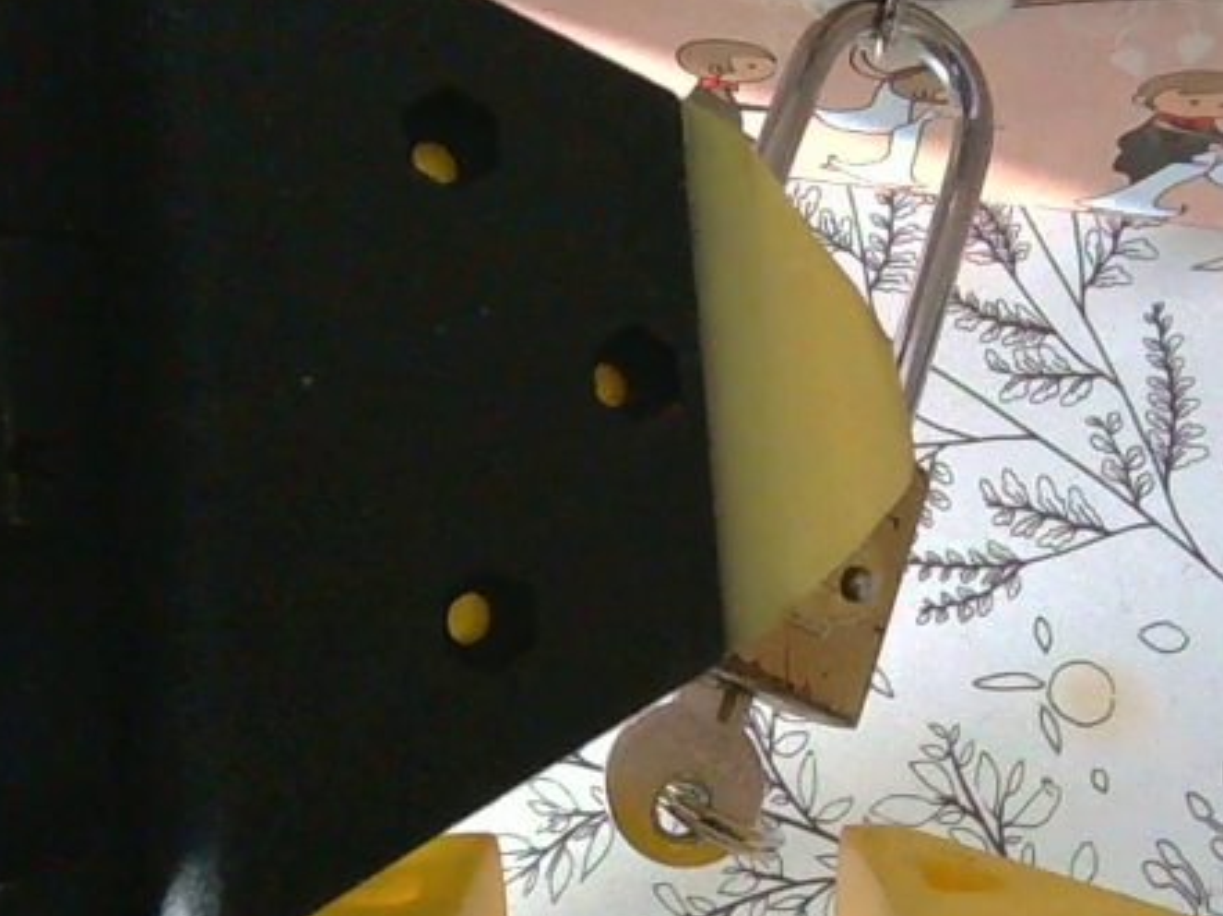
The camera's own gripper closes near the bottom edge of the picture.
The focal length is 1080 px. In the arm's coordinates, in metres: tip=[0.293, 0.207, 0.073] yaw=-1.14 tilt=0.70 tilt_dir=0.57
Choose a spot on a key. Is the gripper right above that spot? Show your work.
Key: at (693, 779)
Spot straight below the gripper: (717, 832)
Offset right in the picture ≈ 0.002 m
Offset up in the picture ≈ 0.009 m
Picture right, in the arm's axes = (cos(yaw), sin(yaw)) = (cos(-1.14), sin(-1.14)) = (0.418, -0.909)
Picture up, in the arm's axes = (-sin(yaw), cos(yaw)) = (0.909, 0.418)
Move = offset right · picture right + offset up · picture up = 0.002 · (0.418, -0.909) + 0.009 · (0.909, 0.418) = (0.009, 0.002) m
New position = tip + move = (0.293, 0.207) + (0.009, 0.002) = (0.302, 0.209) m
Length of the move = √(0.009² + 0.002²) = 0.009 m
Lined up (within 0.02 m)? 0.009 < 0.02, so yes
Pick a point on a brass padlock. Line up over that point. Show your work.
Brass padlock: at (850, 607)
Spot straight below the gripper: (717, 832)
Offset right in the picture ≈ 0.016 m
Offset up in the picture ≈ 0.023 m
Picture right, in the arm's axes = (cos(yaw), sin(yaw)) = (cos(-1.14), sin(-1.14)) = (0.418, -0.909)
Picture up, in the arm's axes = (-sin(yaw), cos(yaw)) = (0.909, 0.418)
Move = offset right · picture right + offset up · picture up = 0.016 · (0.418, -0.909) + 0.023 · (0.909, 0.418) = (0.028, -0.005) m
New position = tip + move = (0.293, 0.207) + (0.028, -0.005) = (0.321, 0.202) m
Length of the move = √(0.028² + (-0.005)²) = 0.028 m
Lined up to begin with (within 0.02 m)? 0.028 ≥ 0.02, so no
